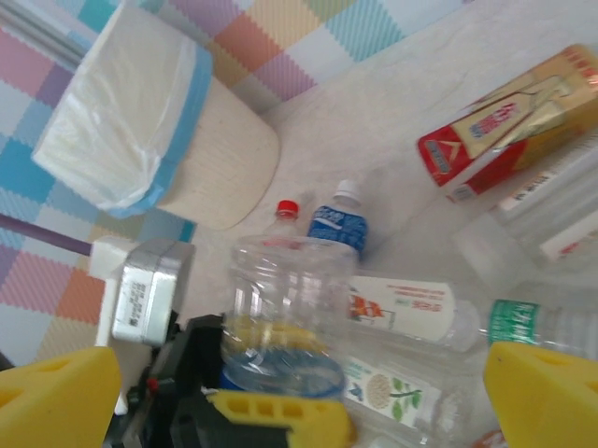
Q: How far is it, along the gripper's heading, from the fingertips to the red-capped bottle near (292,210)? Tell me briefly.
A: Roughly 15.0 inches ahead of the tips.
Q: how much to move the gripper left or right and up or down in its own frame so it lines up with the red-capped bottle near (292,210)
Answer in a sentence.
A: It's 0.2 inches left and 5.0 inches down in the gripper's frame.
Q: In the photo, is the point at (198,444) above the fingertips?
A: No.
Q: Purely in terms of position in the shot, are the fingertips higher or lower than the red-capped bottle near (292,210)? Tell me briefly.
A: In the shot, the fingertips appear lower than the red-capped bottle near (292,210).
